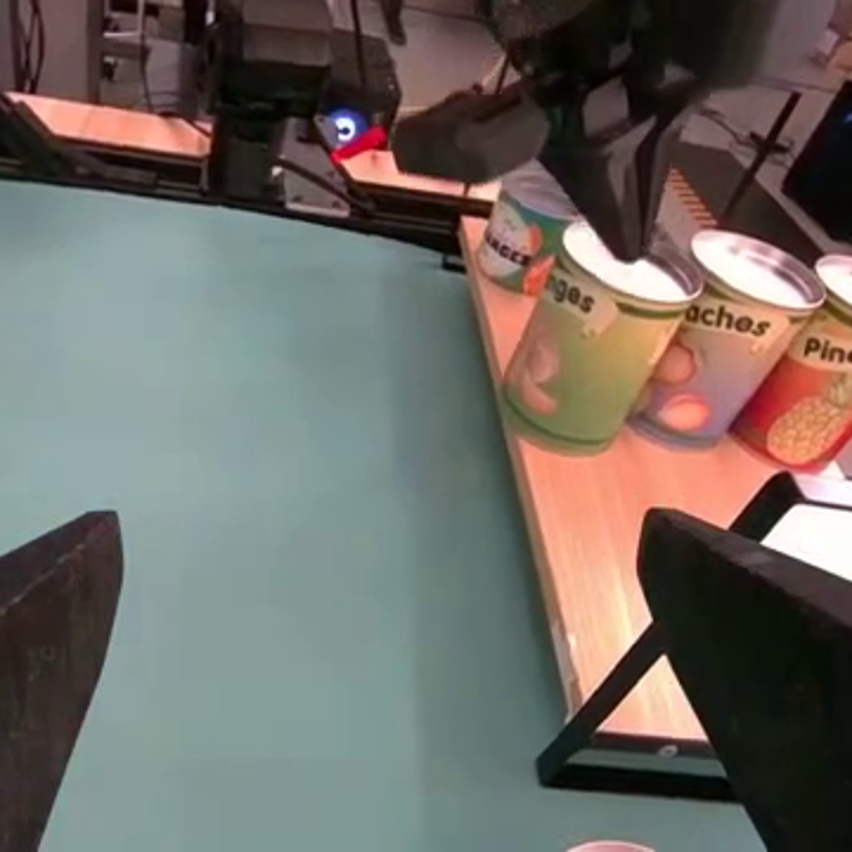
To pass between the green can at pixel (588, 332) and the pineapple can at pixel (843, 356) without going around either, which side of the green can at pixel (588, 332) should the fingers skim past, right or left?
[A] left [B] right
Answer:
[B]
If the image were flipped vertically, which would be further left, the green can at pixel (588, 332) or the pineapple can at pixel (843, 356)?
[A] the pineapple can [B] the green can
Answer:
[B]
